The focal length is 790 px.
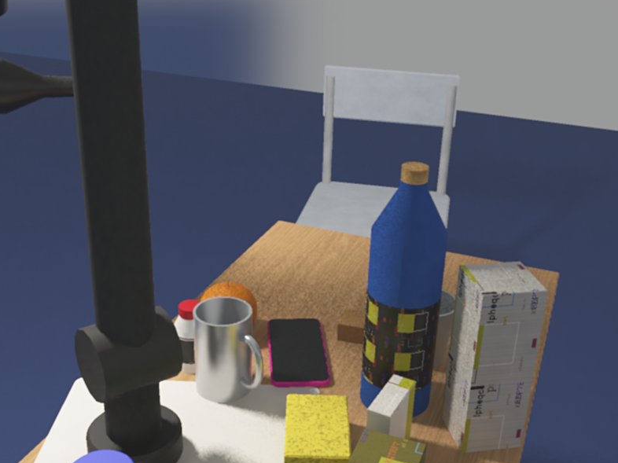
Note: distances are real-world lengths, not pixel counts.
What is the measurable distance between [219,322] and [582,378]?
1.76 metres

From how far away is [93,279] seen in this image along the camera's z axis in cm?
78.1

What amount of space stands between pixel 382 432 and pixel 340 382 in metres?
0.18

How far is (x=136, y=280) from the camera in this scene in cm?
77.5

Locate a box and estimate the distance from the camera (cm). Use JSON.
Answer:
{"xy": [492, 354], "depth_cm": 85.7}

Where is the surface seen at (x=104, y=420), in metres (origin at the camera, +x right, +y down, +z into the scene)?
(-0.222, 0.205, 0.859)

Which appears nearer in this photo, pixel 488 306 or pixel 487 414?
pixel 488 306

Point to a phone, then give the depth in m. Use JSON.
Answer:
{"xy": [297, 353], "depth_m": 1.072}

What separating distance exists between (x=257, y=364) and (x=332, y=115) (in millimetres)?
1685

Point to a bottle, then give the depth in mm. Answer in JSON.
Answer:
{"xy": [404, 290], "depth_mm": 889}

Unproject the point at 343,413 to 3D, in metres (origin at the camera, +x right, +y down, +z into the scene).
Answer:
(0.040, 0.209, 0.906)

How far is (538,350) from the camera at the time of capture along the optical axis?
1.11 m

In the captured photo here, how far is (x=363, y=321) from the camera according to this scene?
111.5cm

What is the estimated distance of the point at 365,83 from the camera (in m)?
2.47

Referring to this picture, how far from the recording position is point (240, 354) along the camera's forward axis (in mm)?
963

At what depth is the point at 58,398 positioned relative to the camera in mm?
2277

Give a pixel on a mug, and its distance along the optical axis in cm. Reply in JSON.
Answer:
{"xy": [225, 350], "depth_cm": 95.0}

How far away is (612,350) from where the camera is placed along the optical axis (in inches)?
102.08

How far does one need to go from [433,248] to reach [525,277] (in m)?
0.10

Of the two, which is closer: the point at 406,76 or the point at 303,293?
the point at 303,293

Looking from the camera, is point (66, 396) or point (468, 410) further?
point (66, 396)
